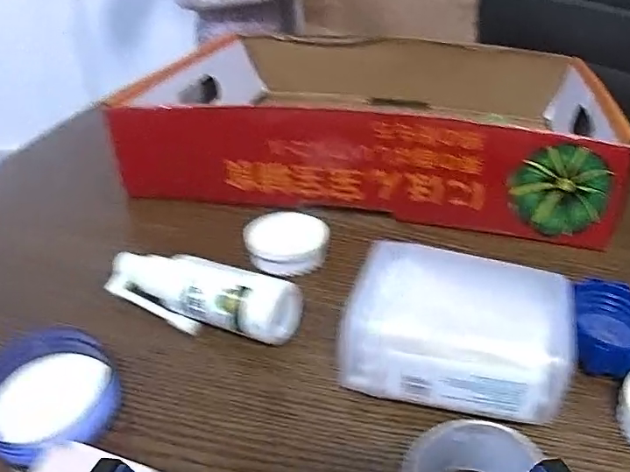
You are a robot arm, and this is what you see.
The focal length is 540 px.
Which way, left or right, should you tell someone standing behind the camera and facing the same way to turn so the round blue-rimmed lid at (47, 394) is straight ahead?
Left.

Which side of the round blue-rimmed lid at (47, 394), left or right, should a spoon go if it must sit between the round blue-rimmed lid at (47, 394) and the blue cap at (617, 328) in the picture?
Right.

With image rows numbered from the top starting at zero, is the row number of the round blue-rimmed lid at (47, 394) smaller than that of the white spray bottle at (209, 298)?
No.

